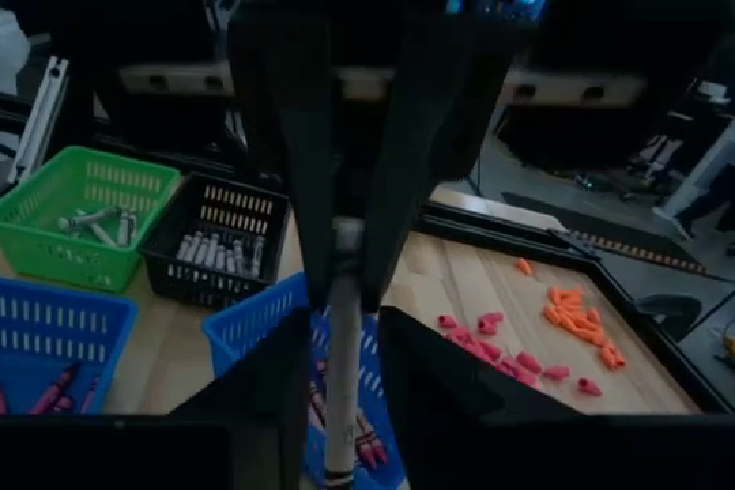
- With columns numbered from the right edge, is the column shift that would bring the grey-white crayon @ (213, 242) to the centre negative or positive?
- Negative.
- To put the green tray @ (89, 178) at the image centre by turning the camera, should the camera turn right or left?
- Left.
